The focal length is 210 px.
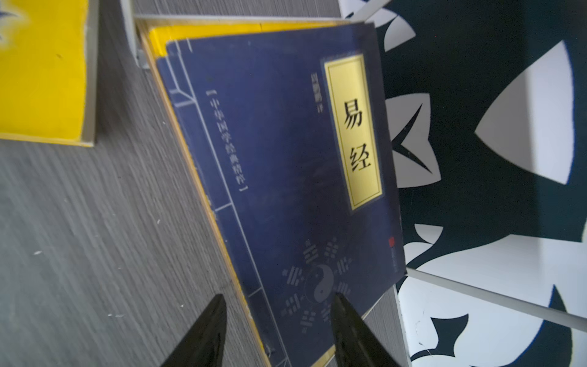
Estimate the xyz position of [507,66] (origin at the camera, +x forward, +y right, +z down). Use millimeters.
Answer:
(200, 220, -108)

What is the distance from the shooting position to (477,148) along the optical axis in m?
0.24

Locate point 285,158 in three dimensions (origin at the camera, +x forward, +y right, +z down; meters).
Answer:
(0.119, 0.003, -0.015)

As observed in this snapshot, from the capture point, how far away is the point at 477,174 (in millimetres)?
243

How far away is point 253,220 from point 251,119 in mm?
51

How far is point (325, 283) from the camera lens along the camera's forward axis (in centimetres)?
13.9

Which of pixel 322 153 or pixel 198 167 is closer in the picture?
pixel 198 167

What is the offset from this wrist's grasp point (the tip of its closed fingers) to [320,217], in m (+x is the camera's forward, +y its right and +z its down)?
(0.040, 0.027, -0.031)

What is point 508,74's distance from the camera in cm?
20.1

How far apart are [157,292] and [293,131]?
0.487 ft

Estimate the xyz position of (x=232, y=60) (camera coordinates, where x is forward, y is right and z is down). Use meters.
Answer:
(0.103, -0.024, -0.058)

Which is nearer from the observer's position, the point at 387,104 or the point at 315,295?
the point at 315,295

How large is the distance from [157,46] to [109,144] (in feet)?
0.23

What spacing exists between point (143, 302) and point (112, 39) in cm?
17.4

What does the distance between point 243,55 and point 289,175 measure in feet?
0.21

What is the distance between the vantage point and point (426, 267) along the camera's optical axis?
1.074 ft

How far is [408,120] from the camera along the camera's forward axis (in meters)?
0.28

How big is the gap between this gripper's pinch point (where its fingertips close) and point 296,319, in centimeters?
4.7

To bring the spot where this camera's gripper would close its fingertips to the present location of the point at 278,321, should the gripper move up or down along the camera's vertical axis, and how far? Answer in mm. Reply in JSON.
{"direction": "down", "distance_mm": 27}

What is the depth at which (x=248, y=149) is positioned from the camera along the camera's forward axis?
0.11 meters

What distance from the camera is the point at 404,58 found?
0.26 m

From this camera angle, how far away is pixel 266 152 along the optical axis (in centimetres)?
11.4

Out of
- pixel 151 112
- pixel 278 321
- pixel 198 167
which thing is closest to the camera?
pixel 198 167

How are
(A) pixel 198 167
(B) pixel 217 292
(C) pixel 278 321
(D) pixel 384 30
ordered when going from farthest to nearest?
(D) pixel 384 30
(B) pixel 217 292
(C) pixel 278 321
(A) pixel 198 167

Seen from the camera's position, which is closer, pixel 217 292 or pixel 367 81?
pixel 367 81

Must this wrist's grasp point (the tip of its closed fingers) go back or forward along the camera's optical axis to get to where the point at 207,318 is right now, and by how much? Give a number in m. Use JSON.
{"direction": "back", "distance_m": 0.018}

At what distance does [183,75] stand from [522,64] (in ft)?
0.96
